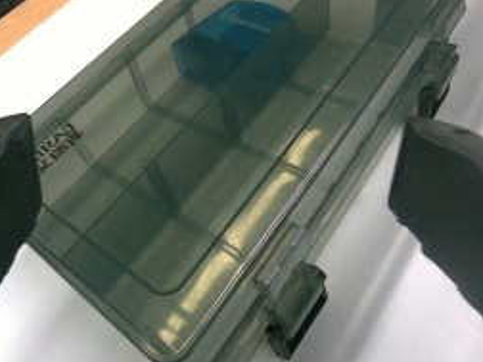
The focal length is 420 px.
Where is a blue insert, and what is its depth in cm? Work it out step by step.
Position in the image: (229, 39)
Edge pixels: (184, 74), (263, 4)
Size in pixels = √((263 - 184)² + (74 - 4)²) = 106 px
True size ≈ 6.2 cm
Depth = focal length × true size / size in pixels = 420 × 6.2 / 106 = 24.6 cm
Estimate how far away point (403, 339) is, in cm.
14.1
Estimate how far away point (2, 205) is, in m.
0.08
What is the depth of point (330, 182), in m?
0.14
